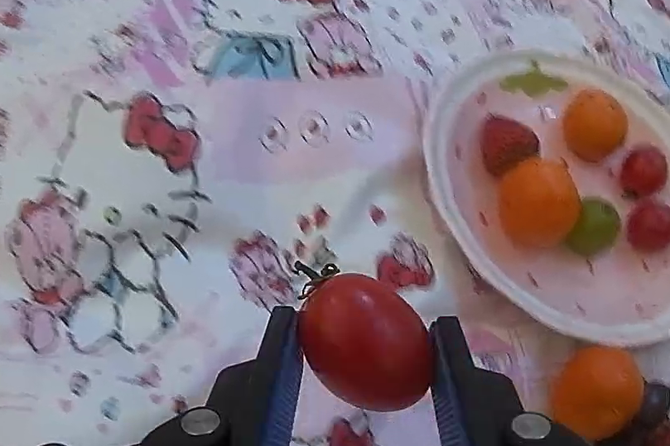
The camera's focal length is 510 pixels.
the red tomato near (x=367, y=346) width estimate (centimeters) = 3
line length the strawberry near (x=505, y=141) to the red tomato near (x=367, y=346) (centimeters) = 19
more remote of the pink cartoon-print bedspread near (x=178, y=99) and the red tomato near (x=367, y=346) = pink cartoon-print bedspread
